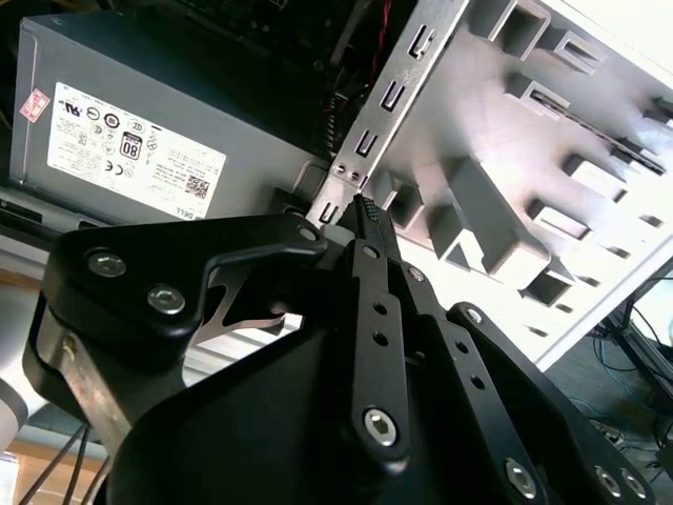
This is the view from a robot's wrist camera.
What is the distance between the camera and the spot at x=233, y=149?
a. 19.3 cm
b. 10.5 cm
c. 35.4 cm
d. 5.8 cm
a
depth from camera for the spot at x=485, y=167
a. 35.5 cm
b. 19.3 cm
a
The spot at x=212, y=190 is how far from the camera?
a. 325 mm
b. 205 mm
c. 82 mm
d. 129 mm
b
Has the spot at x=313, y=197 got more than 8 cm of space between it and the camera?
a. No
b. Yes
b
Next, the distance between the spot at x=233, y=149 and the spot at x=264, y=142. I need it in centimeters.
1.5 cm
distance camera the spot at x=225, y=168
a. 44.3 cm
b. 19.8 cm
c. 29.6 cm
b
